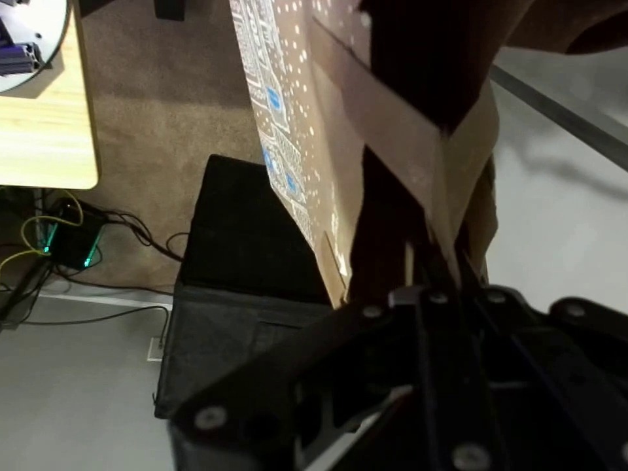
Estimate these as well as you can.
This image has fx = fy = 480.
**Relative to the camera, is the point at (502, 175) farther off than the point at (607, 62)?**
yes

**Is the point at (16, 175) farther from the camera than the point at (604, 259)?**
no

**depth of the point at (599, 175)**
0.819m from the camera.

